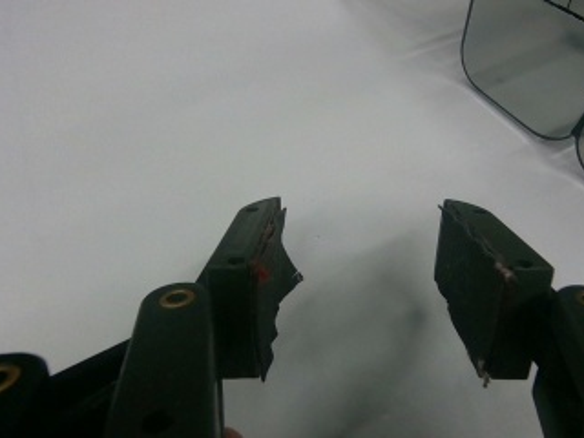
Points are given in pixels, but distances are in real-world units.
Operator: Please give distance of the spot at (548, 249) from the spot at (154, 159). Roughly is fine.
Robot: approx. 14 cm
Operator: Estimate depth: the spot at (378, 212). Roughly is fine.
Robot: approx. 13 cm
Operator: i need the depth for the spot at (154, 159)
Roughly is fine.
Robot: approx. 16 cm
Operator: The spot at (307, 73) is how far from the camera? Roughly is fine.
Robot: approx. 18 cm
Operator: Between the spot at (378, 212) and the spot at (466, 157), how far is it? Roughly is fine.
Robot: approx. 4 cm
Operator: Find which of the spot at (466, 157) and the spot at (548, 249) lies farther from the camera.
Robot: the spot at (466, 157)
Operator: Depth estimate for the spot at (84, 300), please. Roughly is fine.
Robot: approx. 13 cm
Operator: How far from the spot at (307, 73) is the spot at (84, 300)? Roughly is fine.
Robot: approx. 13 cm
